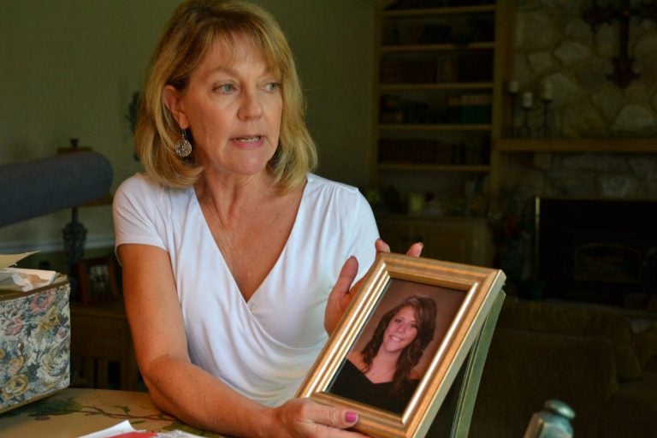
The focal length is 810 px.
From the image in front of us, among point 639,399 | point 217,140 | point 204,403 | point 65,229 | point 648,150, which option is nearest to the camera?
point 204,403

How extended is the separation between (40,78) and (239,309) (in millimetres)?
2793

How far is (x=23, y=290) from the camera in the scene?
106 centimetres

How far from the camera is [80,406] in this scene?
3.91 feet

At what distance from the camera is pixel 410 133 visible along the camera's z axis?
773cm

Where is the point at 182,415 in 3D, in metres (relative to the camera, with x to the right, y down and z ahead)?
(-0.21, 0.28, 1.17)

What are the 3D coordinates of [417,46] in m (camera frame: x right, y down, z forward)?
(0.80, -1.55, 7.32)

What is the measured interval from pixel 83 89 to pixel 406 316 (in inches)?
137

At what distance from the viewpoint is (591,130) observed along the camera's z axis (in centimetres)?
696

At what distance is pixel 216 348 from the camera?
4.64ft

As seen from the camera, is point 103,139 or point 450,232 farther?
point 450,232

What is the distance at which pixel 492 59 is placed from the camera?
7109 mm

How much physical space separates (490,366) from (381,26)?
5486 millimetres

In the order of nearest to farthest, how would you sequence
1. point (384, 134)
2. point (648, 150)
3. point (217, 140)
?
point (217, 140) < point (648, 150) < point (384, 134)

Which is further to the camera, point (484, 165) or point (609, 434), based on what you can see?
point (484, 165)

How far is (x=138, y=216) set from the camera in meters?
1.45

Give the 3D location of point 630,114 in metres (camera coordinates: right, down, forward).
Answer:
(2.54, -0.88, 6.83)

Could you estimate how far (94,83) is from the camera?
13.6ft

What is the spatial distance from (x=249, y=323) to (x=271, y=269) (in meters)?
0.11

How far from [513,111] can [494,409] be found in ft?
16.4

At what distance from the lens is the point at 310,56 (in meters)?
6.37

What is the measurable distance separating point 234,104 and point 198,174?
0.57 feet

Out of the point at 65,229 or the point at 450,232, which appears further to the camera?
the point at 450,232
